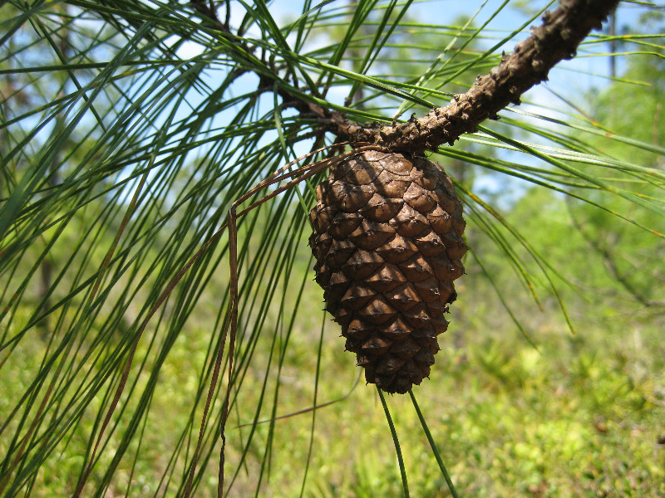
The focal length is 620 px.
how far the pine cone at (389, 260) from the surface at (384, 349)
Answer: Roughly 3.8 cm
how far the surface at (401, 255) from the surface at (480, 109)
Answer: Roughly 6.7 cm
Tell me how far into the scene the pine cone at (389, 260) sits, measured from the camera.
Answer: Roughly 26.0 cm
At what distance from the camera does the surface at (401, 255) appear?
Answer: Roughly 25.9 cm
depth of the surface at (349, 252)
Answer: Roughly 26.2 cm
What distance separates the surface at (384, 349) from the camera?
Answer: Roughly 25.6 cm
